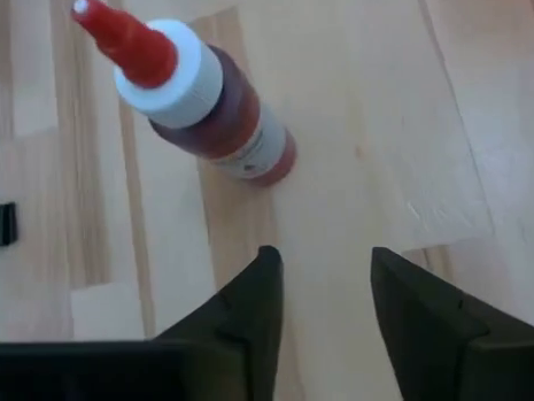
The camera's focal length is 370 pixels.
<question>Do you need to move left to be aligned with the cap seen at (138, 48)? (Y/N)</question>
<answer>Y.</answer>
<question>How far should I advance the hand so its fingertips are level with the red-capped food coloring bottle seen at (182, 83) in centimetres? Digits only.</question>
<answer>0.7</answer>
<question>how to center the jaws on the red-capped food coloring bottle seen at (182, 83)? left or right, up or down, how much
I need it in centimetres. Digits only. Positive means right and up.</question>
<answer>-4.0, 4.9</answer>
